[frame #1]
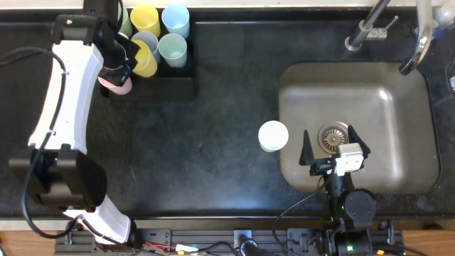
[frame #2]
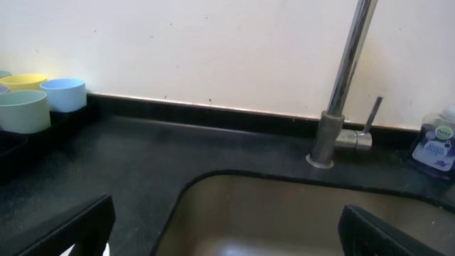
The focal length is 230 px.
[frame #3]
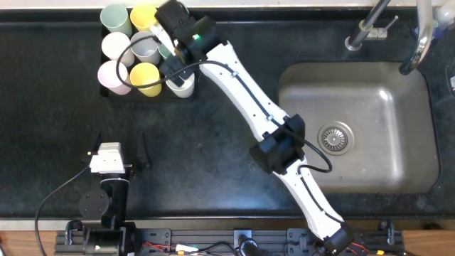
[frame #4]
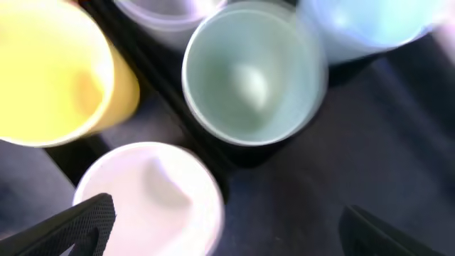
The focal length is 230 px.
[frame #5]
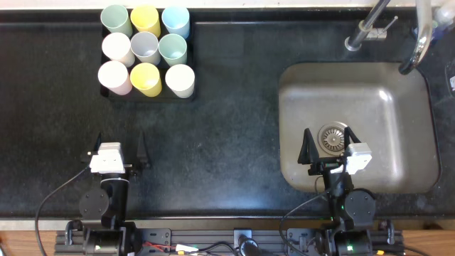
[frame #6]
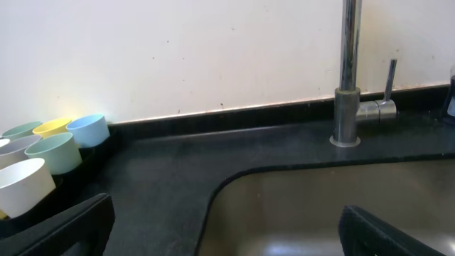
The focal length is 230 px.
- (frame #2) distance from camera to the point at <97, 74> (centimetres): 50.7
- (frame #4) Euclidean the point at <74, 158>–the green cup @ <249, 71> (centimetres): 17.1
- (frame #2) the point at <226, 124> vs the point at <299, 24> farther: point at <226, 124>
